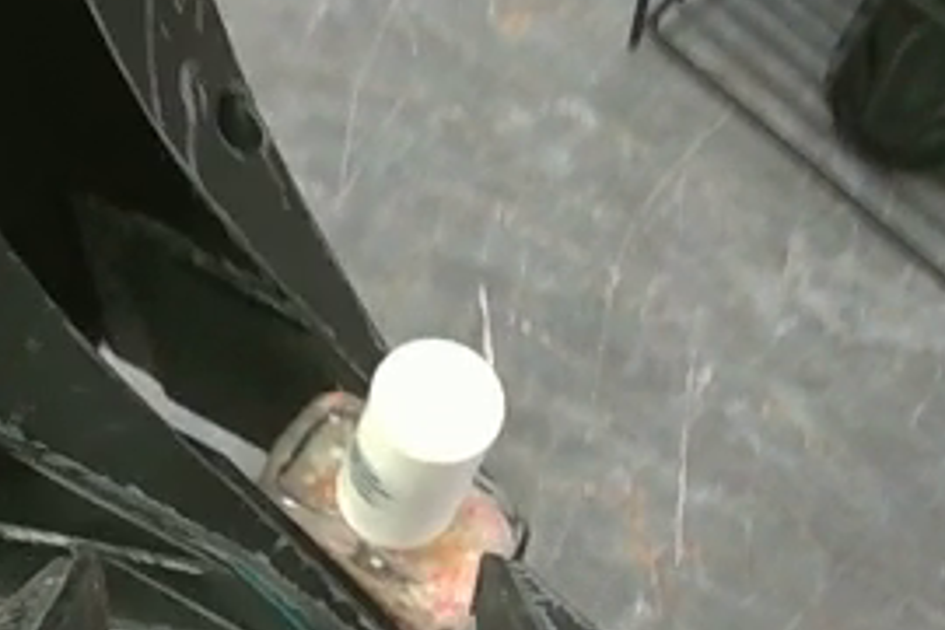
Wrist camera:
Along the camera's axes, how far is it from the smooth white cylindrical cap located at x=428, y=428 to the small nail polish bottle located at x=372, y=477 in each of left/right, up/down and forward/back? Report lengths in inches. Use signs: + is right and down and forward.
(-0.2, 0.2, 0.5)
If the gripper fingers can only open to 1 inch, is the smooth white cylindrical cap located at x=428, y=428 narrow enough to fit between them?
Yes
